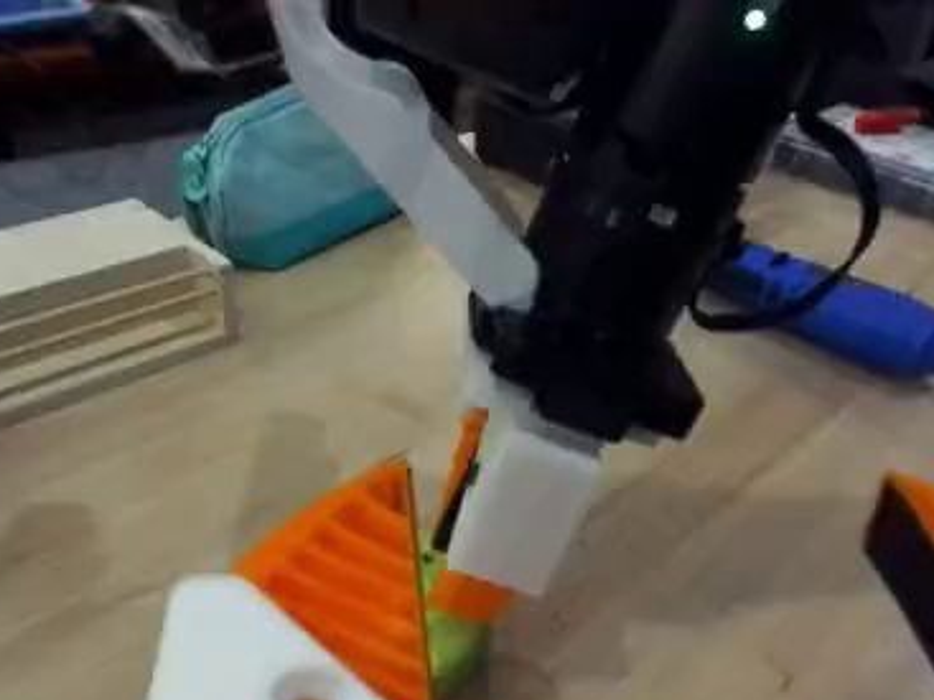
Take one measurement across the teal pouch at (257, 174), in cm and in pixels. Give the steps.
Real size ≈ 10.4 cm
Edges: (214, 124), (321, 247)
Apparent size = sqrt((321 - 214)^2 + (247 - 124)^2) = 163 px
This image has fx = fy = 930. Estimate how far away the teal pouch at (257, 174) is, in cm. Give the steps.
Depth = focal length * real size / apparent size = 930 * 10.4 / 163 = 59.3 cm
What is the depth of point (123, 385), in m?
0.51
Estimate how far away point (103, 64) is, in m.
1.36
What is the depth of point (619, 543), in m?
0.43
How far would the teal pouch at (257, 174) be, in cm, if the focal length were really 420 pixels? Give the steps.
Depth = focal length * real size / apparent size = 420 * 10.4 / 163 = 26.8 cm
